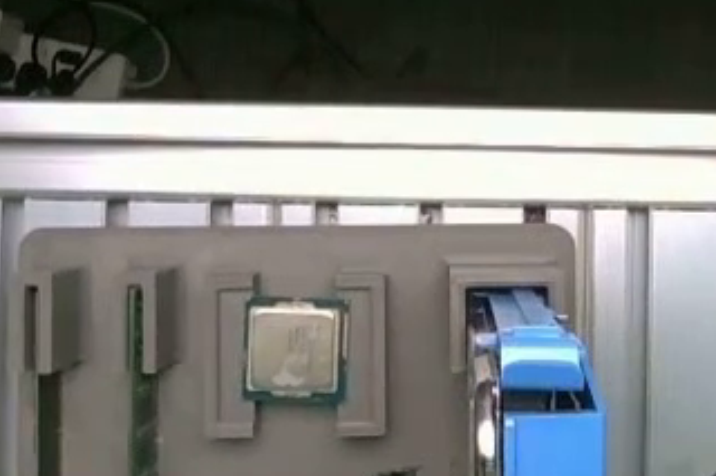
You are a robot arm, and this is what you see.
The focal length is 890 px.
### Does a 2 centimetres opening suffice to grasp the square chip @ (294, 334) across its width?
No

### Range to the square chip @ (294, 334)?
~31.2 centimetres

